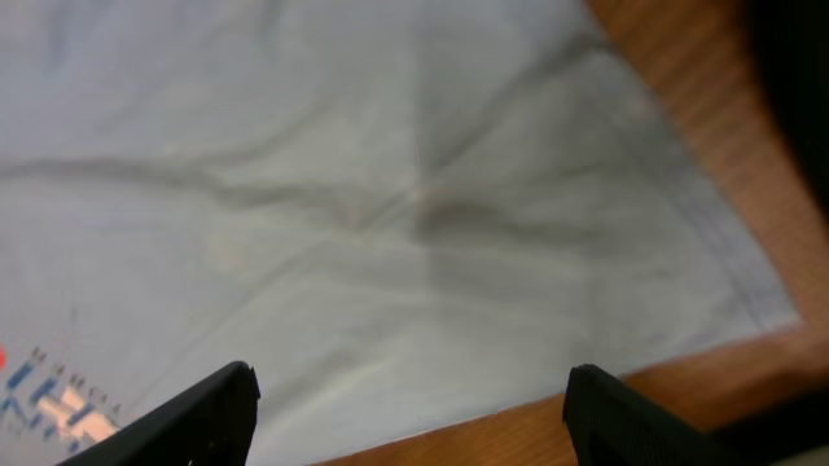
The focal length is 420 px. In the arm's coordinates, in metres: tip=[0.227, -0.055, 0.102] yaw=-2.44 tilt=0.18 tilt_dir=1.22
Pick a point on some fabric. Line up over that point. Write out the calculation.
Fabric: at (369, 194)
Where the gripper would land: (451, 188)
Offset right in the picture ≈ -0.038 m
Offset up in the picture ≈ -0.007 m
Picture right, in the arm's axes = (cos(yaw), sin(yaw)) = (cos(-2.44), sin(-2.44)) = (-0.764, -0.645)
Picture up, in the arm's axes = (-sin(yaw), cos(yaw)) = (0.645, -0.764)
Move = offset right × picture right + offset up × picture up = -0.038 × (-0.764, -0.645) + (-0.007) × (0.645, -0.764) = (0.025, 0.030) m
New position = tip + move = (0.227, -0.055) + (0.025, 0.030) = (0.252, -0.025) m
Distance to move = √(0.025² + 0.030²) = 0.039 m
Lined up to begin with (within 0.02 m)? 0.039 ≥ 0.02, so no
